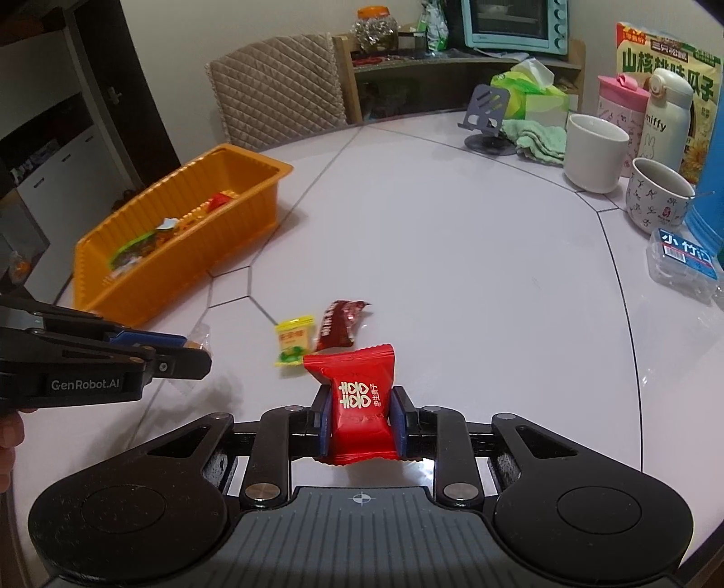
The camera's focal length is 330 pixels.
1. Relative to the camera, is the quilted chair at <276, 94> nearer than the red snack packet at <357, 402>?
no
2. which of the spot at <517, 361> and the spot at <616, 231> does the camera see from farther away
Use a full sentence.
Between the spot at <517, 361> and the spot at <616, 231>, the object deeper in the scene is the spot at <616, 231>.
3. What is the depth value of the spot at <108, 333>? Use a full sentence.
The spot at <108, 333> lies at roughly 6.7 inches from the camera.
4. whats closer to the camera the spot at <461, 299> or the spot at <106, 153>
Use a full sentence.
For the spot at <461, 299> versus the spot at <106, 153>, closer to the camera is the spot at <461, 299>.
